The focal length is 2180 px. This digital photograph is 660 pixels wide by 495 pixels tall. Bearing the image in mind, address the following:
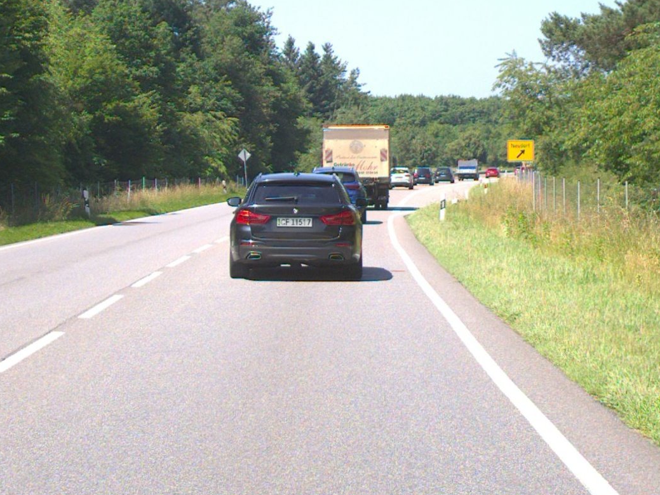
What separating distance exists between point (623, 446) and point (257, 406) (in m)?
2.87

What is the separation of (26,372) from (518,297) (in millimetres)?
8864

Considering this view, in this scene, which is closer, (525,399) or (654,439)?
(654,439)

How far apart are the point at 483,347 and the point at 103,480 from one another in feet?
27.1

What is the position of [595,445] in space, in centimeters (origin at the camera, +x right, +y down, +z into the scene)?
(147, 109, 1212)

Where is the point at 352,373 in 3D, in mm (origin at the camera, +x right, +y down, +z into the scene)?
(169, 938, 16328)

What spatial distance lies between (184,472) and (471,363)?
21.1ft

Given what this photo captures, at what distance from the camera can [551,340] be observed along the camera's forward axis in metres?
19.3

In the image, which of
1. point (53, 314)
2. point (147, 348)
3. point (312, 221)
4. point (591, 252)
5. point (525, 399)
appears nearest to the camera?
point (525, 399)

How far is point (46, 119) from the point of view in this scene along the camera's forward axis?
74.6 metres

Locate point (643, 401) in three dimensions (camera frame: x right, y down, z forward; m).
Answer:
(1.98, 0.97, 13.82)

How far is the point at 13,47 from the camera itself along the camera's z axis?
67.3 m

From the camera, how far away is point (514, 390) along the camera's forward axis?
15093 millimetres

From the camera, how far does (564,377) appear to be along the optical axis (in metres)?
16.1

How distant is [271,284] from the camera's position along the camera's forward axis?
28.2 meters

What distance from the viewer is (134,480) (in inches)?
421

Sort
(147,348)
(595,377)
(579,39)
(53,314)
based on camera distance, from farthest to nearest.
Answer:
(579,39), (53,314), (147,348), (595,377)

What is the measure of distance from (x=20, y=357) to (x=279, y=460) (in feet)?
21.2

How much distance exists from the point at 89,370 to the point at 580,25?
146ft

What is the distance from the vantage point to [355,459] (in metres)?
11.5

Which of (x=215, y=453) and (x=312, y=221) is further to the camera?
(x=312, y=221)

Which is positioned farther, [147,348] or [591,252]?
[591,252]

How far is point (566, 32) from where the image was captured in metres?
60.1
